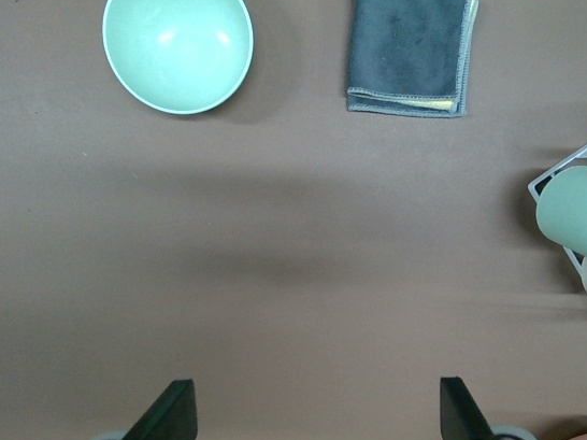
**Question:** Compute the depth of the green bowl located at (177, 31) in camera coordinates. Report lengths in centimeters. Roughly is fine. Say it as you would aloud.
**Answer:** forty-one centimetres

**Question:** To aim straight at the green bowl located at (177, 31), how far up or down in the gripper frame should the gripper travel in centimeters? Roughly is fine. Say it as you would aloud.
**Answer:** twenty-three centimetres up

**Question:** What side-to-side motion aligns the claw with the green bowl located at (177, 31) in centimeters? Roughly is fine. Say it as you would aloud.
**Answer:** fifteen centimetres to the left

